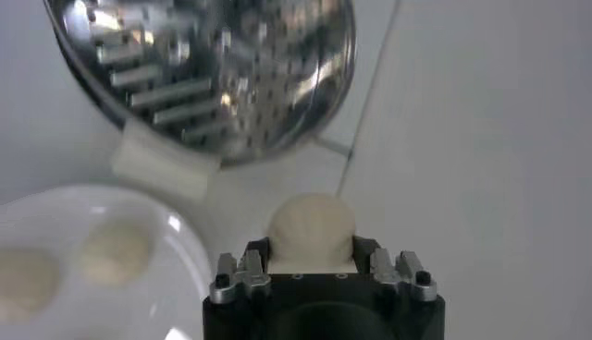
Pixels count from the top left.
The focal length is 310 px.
**Depth-wise, the spot at [361, 78] or the steamer near [213, 64]: which comes first?
A. the steamer near [213, 64]
B. the spot at [361, 78]**
A.

**Depth-wise, the spot at [50, 76] or the spot at [419, 127]: which comes first?
A. the spot at [50, 76]
B. the spot at [419, 127]**
A.

**Report the depth value at the spot at [565, 103].
A. 16.7in
B. 169.8in
C. 78.3in
D. 36.1in**
D.

**What distance separates the spot at [506, 54] from the camera?
A. 16.0in
B. 33.2in
C. 68.9in
D. 7.7in**
B.

**In this picture, how far from the camera is the spot at [544, 19]?
A. 35.8in
B. 8.9in
C. 71.8in
D. 17.8in**
A.

**Roughly how far is the spot at [530, 90] from the steamer near [213, 64] in the actual scene?
A. 117.5in
B. 66.0in
C. 209.2in
D. 37.0in**
D.

**Give me the range from the camera to the spot at [530, 90].
A. 16.2in
B. 34.6in**
B.

**I'd like to know the distance between the spot at [544, 19] and the spot at [419, 127].
A. 14.1in
B. 24.8in
C. 43.7in
D. 77.0in**
B.

